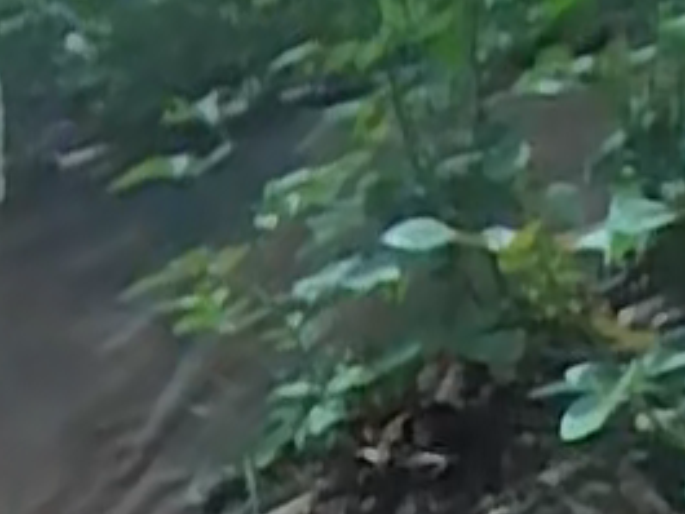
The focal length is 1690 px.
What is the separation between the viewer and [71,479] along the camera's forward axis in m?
1.563

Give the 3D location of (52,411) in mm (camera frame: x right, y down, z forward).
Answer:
(-262, 142, 1574)

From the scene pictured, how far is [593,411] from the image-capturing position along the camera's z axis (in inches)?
20.88

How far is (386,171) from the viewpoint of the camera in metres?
1.124

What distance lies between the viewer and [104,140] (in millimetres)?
1831

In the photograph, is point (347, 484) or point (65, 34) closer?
point (347, 484)

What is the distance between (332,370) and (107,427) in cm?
54.0

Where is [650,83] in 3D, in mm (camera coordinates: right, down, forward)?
(188, -106, 1030)

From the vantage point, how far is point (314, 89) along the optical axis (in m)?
1.981

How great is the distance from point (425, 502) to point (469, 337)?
11.1 centimetres

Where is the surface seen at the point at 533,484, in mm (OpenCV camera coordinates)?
(102, 121, 894)

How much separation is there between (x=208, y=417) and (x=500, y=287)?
0.497 m

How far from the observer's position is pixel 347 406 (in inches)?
40.63

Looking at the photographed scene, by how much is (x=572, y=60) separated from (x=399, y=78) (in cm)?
13.3

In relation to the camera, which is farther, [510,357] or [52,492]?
[52,492]

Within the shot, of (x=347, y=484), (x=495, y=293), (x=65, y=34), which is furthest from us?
(x=65, y=34)

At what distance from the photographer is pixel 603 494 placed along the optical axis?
872mm

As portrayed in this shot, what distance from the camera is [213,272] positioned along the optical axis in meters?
1.035

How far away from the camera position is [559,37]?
111.2 cm

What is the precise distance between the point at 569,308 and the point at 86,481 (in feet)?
2.061

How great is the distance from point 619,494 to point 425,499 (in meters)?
0.114

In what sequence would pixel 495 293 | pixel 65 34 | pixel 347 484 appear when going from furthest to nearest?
1. pixel 65 34
2. pixel 495 293
3. pixel 347 484
